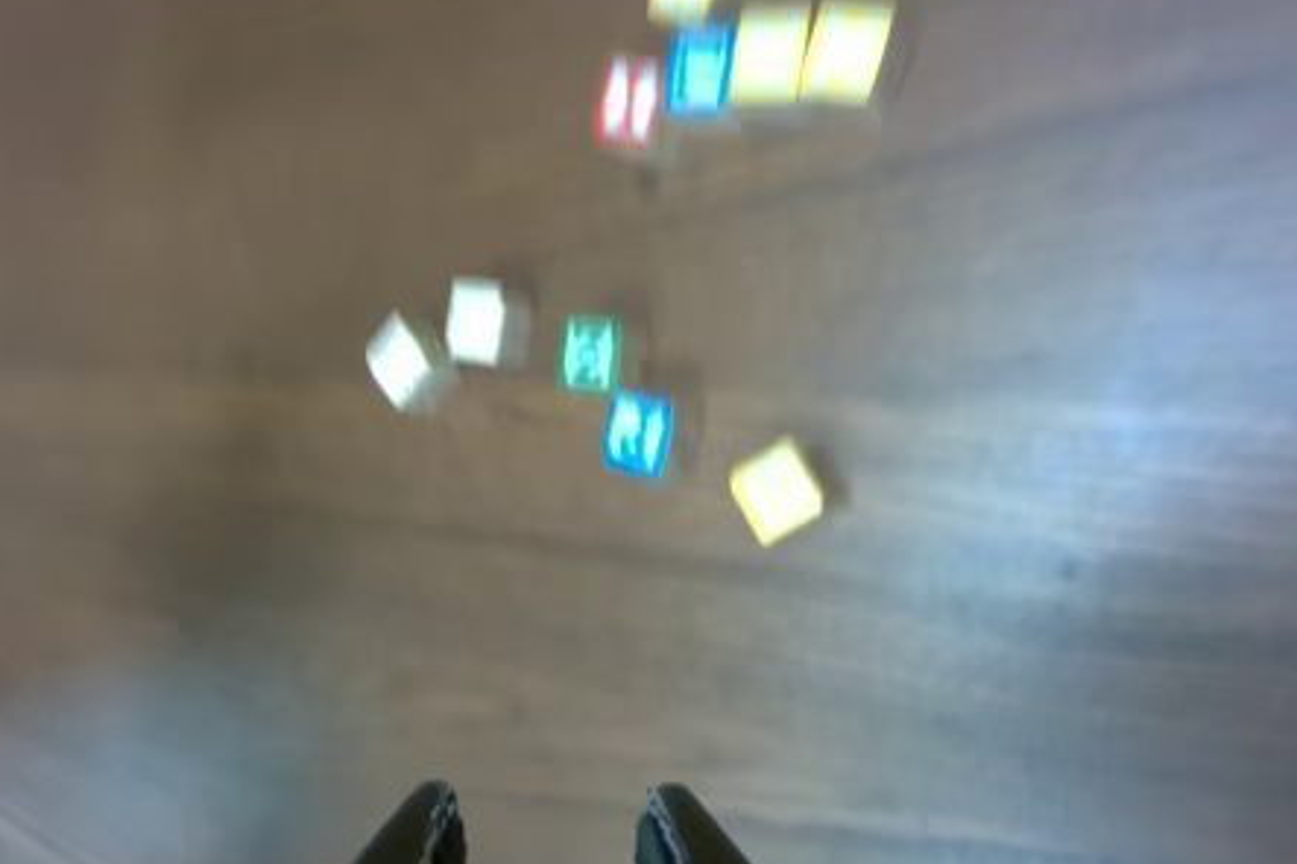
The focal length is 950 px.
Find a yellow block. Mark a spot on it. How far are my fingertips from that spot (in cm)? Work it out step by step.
Where the fingertips would meet: at (543, 834), depth ≈ 9.5 cm
Yellow block: at (771, 484), depth ≈ 38.8 cm
Forward = object depth - fingertip depth = 38.8 - 9.5 = 29.3 cm
Right of the fingertips ≈ 9.3 cm
Down from the fingertips ≈ -3.5 cm
Total distance = sqrt(forward^2 + right^2 + down^2) = sqrt(29.3^2 + 9.3^2 + (-3.5)^2) = 30.9 cm
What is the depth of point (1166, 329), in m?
0.34
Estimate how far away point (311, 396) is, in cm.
57.8
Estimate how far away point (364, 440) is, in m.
0.55
